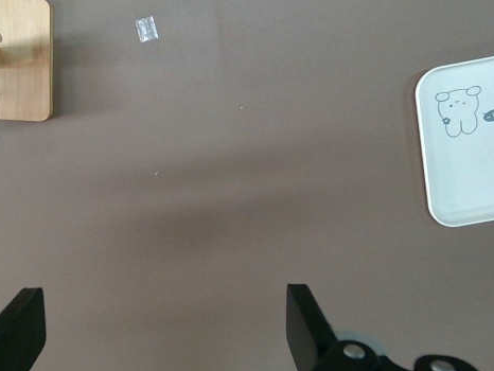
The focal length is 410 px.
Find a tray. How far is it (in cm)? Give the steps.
Location: (472, 103)
Opposite edges: (471, 61), (488, 220)
Size in the image = √((488 − 471)² + (220 − 61)²) = 160 px
Physical size ≈ 21.8 cm
Distance = focal length × physical size ÷ size in the image = 410 × 21.8 ÷ 160 = 55.9 cm
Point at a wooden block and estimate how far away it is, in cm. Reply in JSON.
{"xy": [15, 92], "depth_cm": 54.9}
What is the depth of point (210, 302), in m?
0.59
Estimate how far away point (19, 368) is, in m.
0.13
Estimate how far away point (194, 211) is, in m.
0.57
